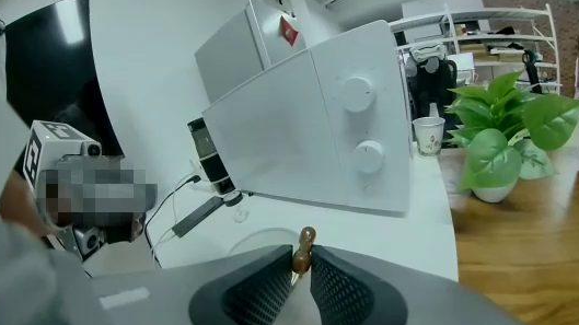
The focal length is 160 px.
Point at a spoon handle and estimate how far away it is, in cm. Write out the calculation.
Pixel: (304, 243)
Edges: (298, 276), (308, 226)
Span in the image = sqrt((308 - 298)^2 + (276 - 226)^2) = 51 px
Actual span: about 3.5 cm
Depth = focal length * actual span / span in the image = 160 * 3.5 / 51 = 11.0 cm
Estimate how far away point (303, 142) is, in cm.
25.9
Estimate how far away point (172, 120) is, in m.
0.82
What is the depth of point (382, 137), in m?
0.19
